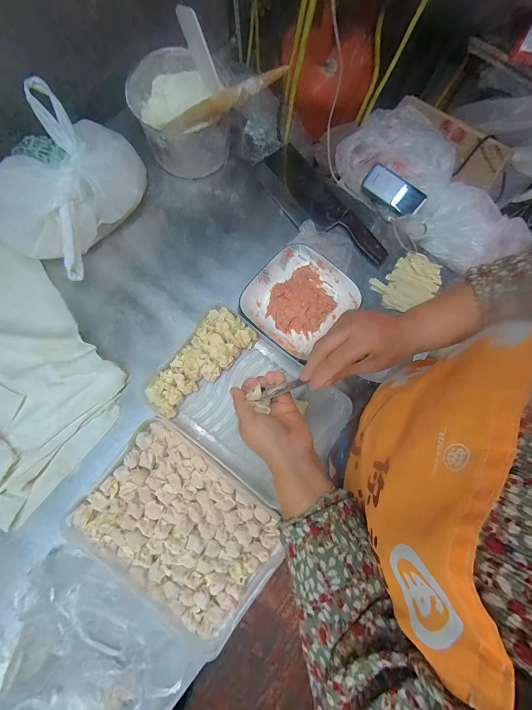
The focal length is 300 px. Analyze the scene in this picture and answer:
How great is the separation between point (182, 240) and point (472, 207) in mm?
568

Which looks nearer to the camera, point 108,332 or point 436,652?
point 436,652

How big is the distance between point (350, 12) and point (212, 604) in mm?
1232

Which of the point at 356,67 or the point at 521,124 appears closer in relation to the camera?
the point at 521,124

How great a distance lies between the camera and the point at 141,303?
1.800ft

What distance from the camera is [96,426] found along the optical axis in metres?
0.509

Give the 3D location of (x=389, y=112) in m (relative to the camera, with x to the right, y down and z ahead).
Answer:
(0.277, -0.544, 0.669)

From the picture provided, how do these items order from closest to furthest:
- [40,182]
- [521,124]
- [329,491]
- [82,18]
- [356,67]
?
[329,491]
[40,182]
[82,18]
[521,124]
[356,67]

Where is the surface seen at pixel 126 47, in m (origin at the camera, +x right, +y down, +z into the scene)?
(-0.277, -0.610, 0.593)

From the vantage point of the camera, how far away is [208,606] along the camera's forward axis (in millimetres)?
448

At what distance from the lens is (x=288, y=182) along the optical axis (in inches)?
23.56

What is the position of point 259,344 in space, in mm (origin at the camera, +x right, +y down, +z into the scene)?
(-12, -20, 536)

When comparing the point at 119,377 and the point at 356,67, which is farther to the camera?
the point at 356,67

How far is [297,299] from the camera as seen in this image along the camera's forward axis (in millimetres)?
525

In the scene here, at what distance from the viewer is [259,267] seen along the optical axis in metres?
0.561

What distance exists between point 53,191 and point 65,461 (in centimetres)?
42.6

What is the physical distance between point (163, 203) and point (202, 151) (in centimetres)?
12.4

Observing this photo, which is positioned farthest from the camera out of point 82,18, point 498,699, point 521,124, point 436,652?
point 521,124

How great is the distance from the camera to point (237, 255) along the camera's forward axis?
0.575m

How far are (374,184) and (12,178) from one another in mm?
626

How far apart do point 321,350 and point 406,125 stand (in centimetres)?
66.0

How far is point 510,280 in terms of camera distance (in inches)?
11.91

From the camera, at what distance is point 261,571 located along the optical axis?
457mm
